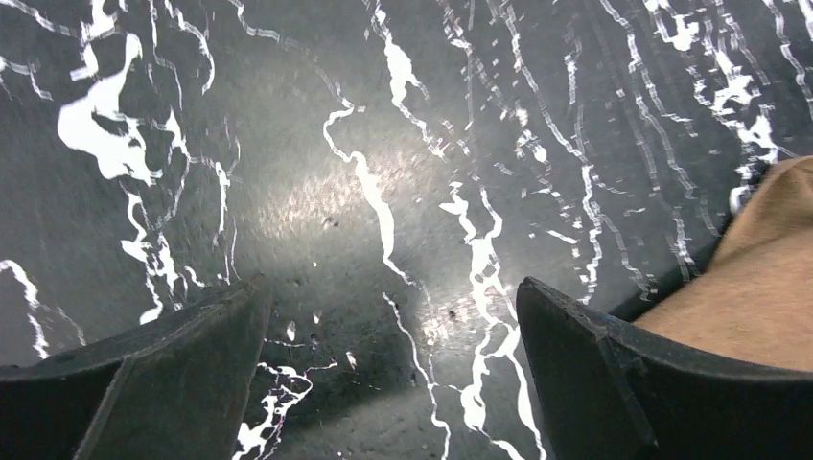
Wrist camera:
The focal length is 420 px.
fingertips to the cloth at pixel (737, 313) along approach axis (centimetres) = 1.7
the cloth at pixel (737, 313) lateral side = right
